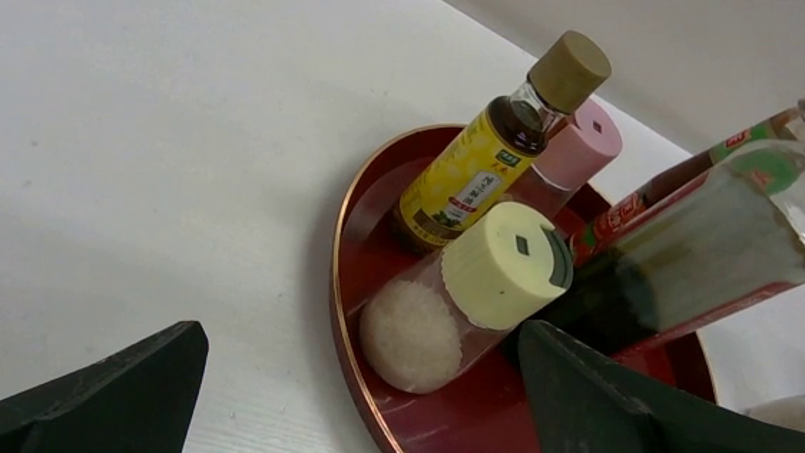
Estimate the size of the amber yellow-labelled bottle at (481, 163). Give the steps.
Actual span ≈ 14.4 cm
Edge pixels: (407, 240), (597, 45)
Span in pixels = √((597 − 407)² + (240 − 45)²) = 272 px
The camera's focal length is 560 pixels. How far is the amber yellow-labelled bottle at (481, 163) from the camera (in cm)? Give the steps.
Distance = focal length × actual span ÷ span in pixels = 560 × 14.4 ÷ 272 = 29.6 cm
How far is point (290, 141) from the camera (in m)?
0.351
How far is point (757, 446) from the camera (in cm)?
6.4
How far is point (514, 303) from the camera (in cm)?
22.7
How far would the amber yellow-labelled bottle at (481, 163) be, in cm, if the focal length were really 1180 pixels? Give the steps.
Distance = focal length × actual span ÷ span in pixels = 1180 × 14.4 ÷ 272 = 62.5 cm
